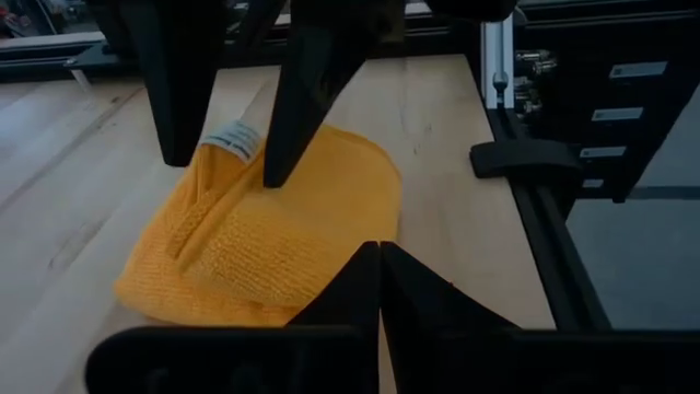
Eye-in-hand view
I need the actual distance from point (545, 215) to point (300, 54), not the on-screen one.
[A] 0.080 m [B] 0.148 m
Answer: [B] 0.148 m
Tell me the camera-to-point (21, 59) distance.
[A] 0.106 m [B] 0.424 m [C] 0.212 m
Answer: [B] 0.424 m
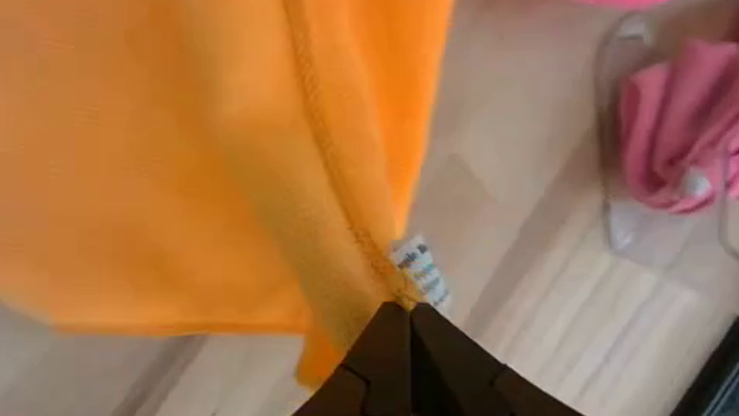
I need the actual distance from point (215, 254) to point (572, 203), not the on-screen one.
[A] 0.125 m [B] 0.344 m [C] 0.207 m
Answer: [C] 0.207 m
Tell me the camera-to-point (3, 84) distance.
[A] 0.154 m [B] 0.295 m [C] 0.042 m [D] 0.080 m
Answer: [A] 0.154 m
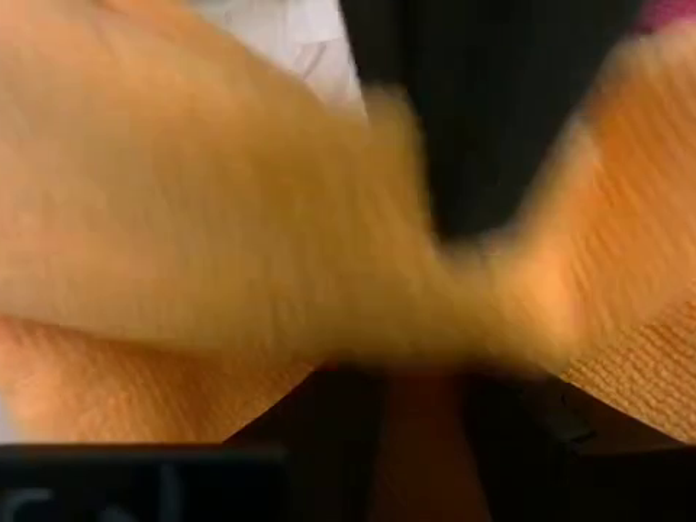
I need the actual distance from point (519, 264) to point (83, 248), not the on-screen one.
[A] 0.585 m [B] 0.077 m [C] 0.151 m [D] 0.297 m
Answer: [B] 0.077 m
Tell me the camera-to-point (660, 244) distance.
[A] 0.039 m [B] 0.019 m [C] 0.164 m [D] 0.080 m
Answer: [D] 0.080 m
